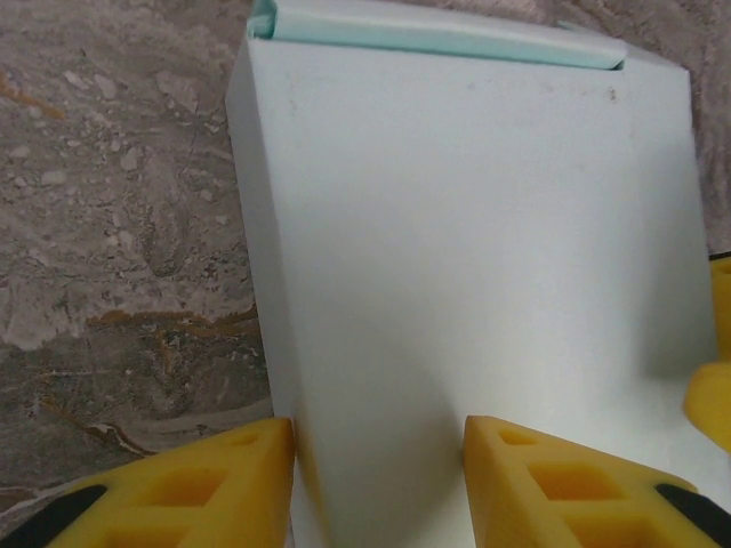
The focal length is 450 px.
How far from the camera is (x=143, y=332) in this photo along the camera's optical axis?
0.10m

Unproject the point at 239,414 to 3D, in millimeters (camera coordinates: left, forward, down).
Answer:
(34, 114, 36)

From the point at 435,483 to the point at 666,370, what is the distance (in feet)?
0.28

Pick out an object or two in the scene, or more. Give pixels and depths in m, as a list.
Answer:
- box (480, 228): 0.100 m

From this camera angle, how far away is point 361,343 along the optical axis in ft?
0.28

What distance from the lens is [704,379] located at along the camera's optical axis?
10.7 cm

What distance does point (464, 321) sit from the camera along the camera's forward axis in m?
0.10

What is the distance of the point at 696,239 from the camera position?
140mm

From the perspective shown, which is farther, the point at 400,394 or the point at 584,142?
the point at 584,142

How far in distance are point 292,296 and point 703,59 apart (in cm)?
25.1

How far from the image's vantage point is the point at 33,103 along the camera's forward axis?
3.76 inches

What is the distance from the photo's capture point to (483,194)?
0.330 feet

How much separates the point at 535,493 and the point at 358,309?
0.138 feet

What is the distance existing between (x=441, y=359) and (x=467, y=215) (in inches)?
1.25

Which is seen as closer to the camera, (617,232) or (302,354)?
(302,354)

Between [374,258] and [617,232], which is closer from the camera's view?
[374,258]

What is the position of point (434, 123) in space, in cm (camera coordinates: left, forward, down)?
(-1.4, 9.6, -3.2)

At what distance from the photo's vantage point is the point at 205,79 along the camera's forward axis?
0.367ft
